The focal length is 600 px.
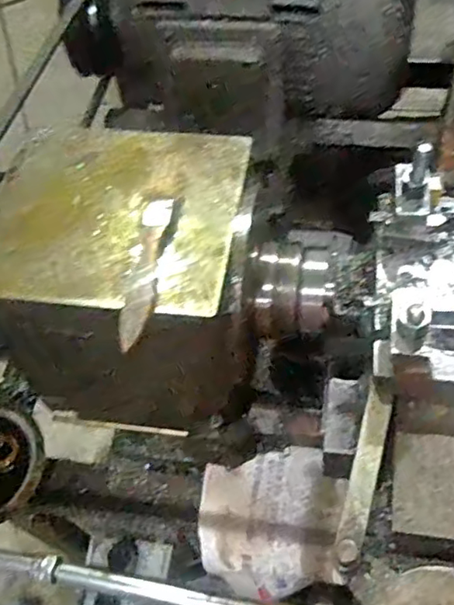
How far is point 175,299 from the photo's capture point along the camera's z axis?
14.40 inches

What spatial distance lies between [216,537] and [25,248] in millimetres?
355

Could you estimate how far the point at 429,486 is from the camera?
427mm

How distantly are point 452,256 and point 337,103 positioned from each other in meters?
0.245

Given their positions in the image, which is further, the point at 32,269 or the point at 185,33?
the point at 185,33

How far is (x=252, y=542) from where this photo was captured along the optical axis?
1.882ft

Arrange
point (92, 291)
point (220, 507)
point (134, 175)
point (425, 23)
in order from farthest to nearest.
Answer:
point (425, 23), point (220, 507), point (134, 175), point (92, 291)

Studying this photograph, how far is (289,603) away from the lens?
2.461ft

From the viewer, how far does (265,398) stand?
1.688ft

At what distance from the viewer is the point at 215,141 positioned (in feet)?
1.439

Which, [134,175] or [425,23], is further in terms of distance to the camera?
[425,23]

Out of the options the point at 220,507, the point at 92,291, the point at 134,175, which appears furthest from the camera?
the point at 220,507

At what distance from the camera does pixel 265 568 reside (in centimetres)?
58.4

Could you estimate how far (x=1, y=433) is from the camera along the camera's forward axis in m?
0.612

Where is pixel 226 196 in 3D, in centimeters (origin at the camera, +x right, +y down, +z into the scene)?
(0.0, -7.2, 41.0)

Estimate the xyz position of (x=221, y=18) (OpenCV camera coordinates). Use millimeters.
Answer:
(-5, -274, 592)

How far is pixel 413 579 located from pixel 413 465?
0.085 m

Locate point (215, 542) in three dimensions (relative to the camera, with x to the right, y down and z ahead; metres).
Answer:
(-0.012, 0.243, 0.595)

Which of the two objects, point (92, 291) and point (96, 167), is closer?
point (92, 291)

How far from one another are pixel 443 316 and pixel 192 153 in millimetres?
219

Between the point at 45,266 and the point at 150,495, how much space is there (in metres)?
0.318

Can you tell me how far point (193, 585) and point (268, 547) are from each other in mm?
213

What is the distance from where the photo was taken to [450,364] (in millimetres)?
431
